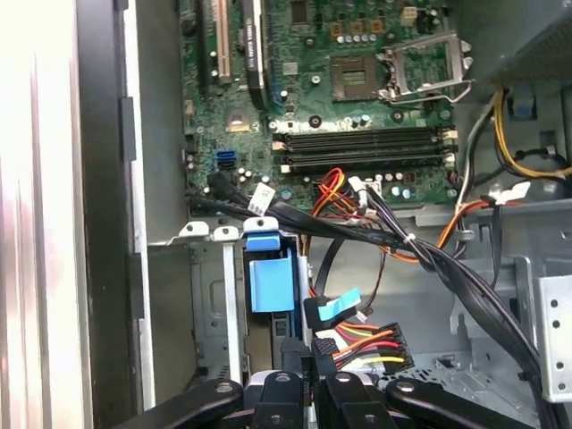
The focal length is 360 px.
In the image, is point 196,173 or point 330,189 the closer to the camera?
point 330,189

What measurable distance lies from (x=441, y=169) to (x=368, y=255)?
102 mm

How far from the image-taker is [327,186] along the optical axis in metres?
0.283

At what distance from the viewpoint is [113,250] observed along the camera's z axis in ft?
0.538

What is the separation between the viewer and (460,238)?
0.290 meters

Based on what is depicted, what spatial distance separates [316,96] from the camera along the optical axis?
12.73 inches

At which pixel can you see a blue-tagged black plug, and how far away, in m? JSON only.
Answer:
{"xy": [332, 311], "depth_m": 0.160}

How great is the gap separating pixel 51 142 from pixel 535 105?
46.5 cm

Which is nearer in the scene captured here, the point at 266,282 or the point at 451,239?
the point at 266,282

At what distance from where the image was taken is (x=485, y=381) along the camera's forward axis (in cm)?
28.6

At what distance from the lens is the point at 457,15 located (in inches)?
12.31

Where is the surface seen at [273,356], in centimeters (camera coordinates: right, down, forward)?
(-0.5, 7.1, 18.2)

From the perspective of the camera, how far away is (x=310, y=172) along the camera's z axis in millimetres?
309

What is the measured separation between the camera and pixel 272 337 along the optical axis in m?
0.183

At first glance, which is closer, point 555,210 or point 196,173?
point 555,210

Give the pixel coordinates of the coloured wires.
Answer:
[393,344]

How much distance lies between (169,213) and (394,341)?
174 mm

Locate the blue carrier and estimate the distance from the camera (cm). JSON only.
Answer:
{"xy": [271, 284], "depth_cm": 17.8}

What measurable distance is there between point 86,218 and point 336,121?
0.749 feet

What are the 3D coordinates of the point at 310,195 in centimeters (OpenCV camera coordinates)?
(2.4, -2.1, 31.8)
